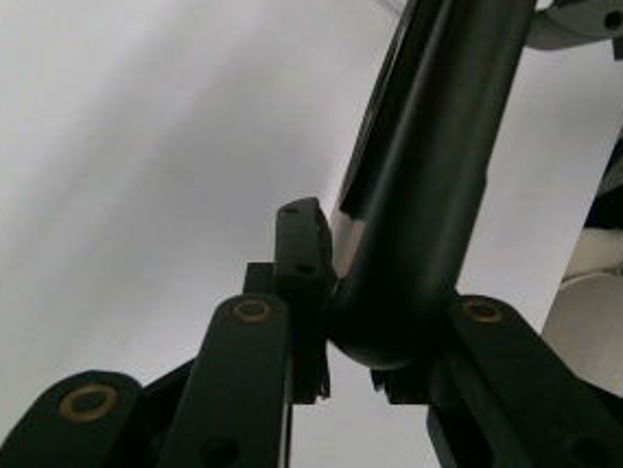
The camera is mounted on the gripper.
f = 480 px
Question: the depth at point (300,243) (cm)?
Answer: 9.9 cm

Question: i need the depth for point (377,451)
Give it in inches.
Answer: 9.4 in

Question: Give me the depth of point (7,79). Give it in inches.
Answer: 8.0 in

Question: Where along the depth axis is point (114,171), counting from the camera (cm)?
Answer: 21.3 cm

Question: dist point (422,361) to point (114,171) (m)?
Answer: 0.176 m

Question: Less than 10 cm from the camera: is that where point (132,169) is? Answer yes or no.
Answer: no

